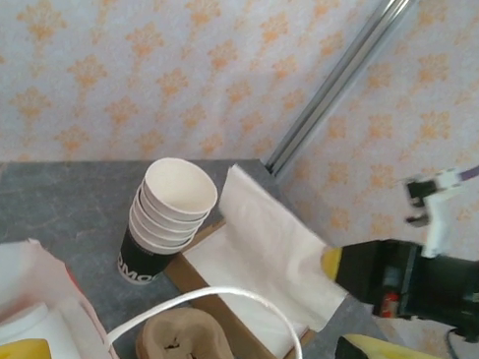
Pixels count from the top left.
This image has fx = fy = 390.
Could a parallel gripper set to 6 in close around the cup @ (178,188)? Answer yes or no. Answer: yes
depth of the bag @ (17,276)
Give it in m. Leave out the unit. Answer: 0.230
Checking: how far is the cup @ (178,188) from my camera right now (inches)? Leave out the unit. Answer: 18.1
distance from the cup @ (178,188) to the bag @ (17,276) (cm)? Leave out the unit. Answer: 25.5
